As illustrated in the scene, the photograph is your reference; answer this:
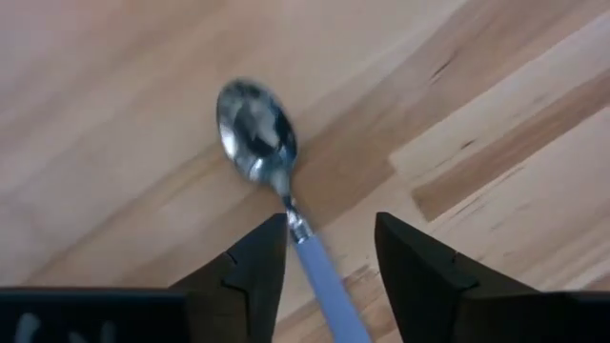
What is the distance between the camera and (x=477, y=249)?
17.5cm

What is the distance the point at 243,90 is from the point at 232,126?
18 mm

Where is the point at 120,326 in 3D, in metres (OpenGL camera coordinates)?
(-0.021, -0.017, -0.035)

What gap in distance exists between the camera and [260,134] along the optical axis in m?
0.15

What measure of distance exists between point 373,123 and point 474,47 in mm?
66

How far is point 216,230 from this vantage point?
0.536 ft

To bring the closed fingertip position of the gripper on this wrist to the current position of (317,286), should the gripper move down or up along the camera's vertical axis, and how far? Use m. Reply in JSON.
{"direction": "down", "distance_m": 0.042}

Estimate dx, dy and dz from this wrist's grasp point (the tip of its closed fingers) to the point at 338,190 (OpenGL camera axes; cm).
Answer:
(0.7, 1.1, -5.5)

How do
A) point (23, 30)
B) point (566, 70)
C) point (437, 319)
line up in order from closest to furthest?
point (437, 319) < point (23, 30) < point (566, 70)

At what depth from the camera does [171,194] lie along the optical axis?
0.523 feet

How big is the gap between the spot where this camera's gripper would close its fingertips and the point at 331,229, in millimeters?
59

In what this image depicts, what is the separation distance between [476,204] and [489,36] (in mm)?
90

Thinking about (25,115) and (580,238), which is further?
(580,238)

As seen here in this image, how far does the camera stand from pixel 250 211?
0.536ft

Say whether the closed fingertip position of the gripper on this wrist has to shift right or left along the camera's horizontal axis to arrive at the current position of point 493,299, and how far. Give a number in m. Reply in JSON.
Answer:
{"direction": "right", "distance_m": 0.021}

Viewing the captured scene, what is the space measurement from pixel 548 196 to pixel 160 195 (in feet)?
0.70

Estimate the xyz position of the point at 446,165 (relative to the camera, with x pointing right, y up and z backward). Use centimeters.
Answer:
(7.6, 0.5, -16.7)

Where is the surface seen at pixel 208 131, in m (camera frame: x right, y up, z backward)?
(-0.050, 0.022, -0.156)

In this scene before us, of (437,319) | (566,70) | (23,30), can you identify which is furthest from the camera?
(566,70)

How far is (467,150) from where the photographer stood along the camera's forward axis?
0.17m

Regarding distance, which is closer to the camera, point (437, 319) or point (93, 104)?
point (437, 319)

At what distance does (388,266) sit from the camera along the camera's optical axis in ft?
0.30

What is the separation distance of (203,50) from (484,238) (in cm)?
18.2

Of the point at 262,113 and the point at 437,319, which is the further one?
the point at 262,113

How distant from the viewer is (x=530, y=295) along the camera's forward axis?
0.04 meters

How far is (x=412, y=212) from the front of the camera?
169 mm

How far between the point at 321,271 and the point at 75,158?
0.14 metres
